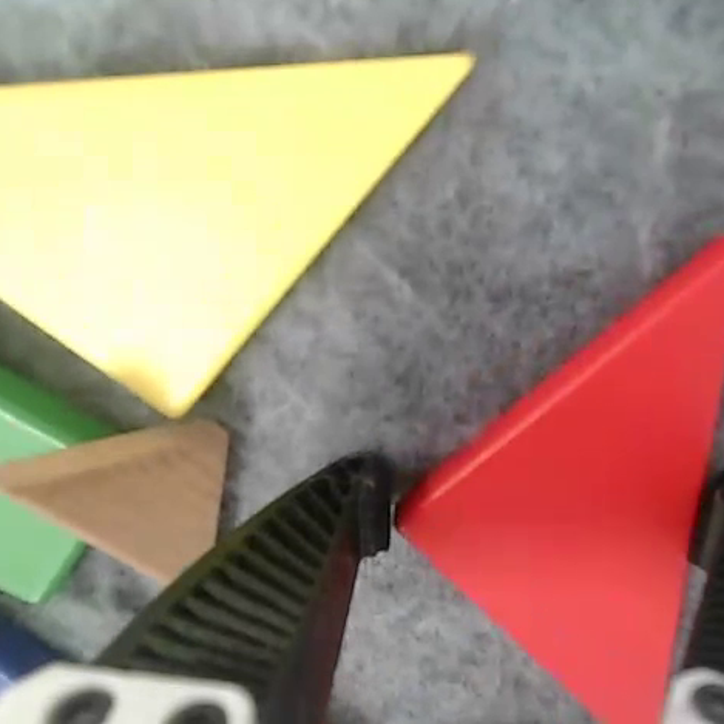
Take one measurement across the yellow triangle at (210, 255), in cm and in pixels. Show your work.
Physical size ~ 4.3 cm
Opposite edges: (198, 73), (219, 373)
Size in pixels = sqrt((219 - 198)**2 + (373 - 73)**2) = 301 px
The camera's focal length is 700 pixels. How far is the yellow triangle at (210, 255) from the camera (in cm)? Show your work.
Distance = focal length * physical size / size in pixels = 700 * 4.3 / 301 = 10.0 cm
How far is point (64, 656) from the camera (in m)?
0.14
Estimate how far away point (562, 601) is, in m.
0.12
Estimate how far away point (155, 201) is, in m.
0.10
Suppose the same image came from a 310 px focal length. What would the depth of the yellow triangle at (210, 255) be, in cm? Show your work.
Distance = focal length * physical size / size in pixels = 310 * 4.3 / 301 = 4.4 cm
